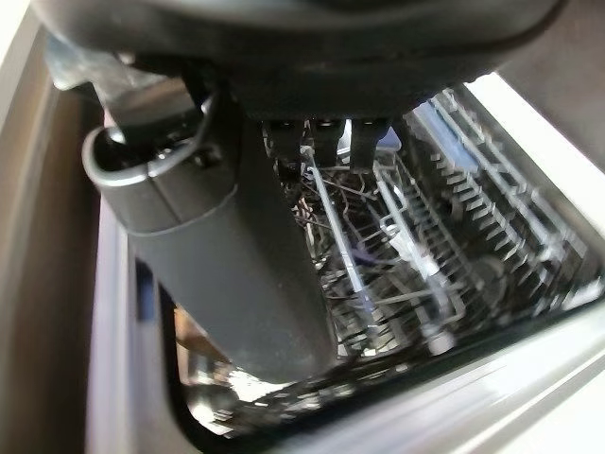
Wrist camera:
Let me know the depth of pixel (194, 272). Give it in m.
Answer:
about 0.06 m
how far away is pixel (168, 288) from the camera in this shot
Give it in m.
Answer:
about 0.07 m
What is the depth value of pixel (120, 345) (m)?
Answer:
about 0.11 m
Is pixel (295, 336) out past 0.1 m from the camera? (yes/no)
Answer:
no
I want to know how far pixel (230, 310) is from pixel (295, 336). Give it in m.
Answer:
about 0.02 m
